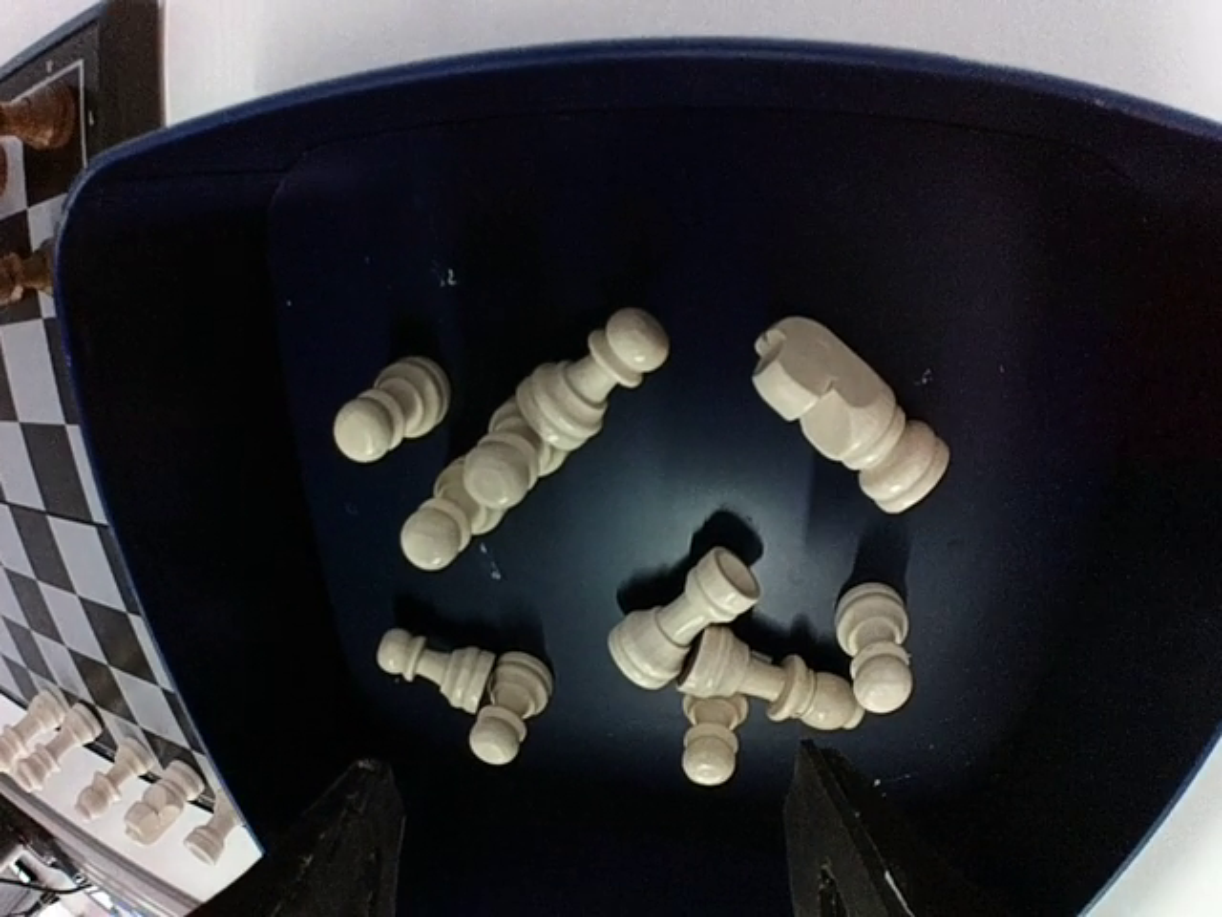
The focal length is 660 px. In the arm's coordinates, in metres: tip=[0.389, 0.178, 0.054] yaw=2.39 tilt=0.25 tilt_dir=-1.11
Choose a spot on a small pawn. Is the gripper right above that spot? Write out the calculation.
Small pawn: at (520, 688)
Where the gripper would land: (637, 647)
Error right in the image ~ -0.028 m
Error up in the image ~ -0.020 m
Image right, in the arm's axes = (cos(yaw), sin(yaw)) = (cos(2.39), sin(2.39)) = (-0.731, 0.683)
Image up, in the arm's axes = (-sin(yaw), cos(yaw)) = (-0.683, -0.731)
Move = error right * image right + error up * image up = -0.028 * (-0.731, 0.683) + (-0.020) * (-0.683, -0.731) = (0.034, -0.005) m
New position = tip + move = (0.389, 0.178) + (0.034, -0.005) = (0.423, 0.173) m
Distance to move = sqrt(0.034**2 + (-0.005)**2) = 0.034 m
Lined up (within 0.02 m)? 0.034 >= 0.02, so no
